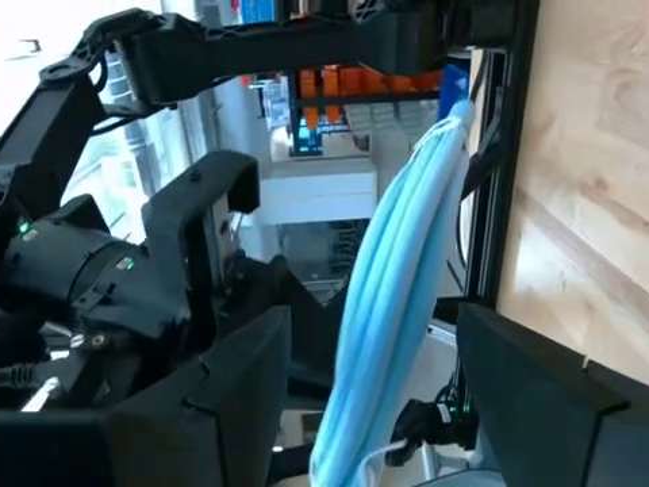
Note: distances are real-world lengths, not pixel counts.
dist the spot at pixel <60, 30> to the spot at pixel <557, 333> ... 3.827 m.
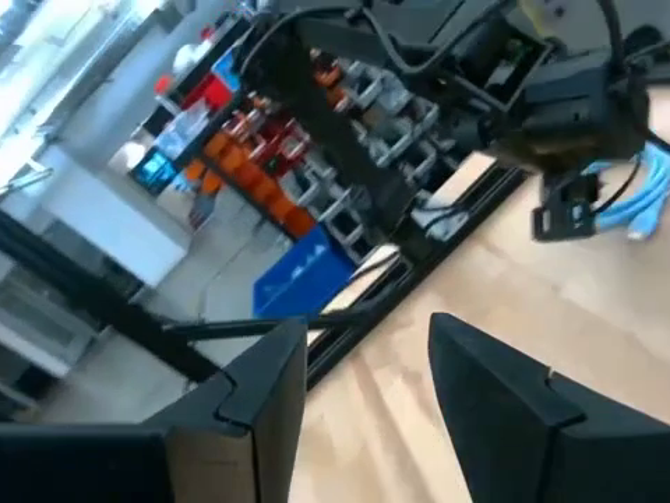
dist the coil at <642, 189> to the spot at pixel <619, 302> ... 0.136 m.
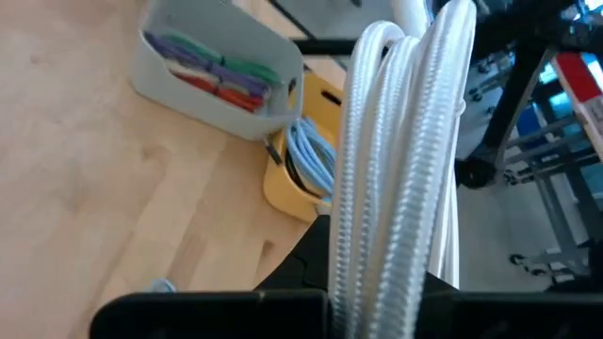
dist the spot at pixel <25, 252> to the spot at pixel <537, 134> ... 4.409 m.
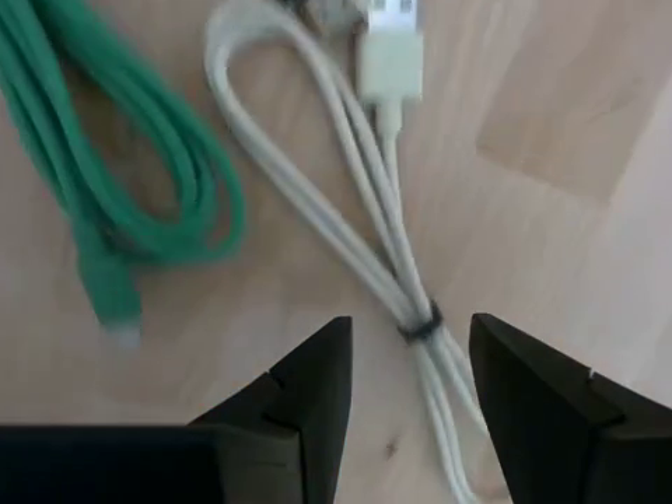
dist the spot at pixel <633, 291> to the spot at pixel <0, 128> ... 0.178 m.
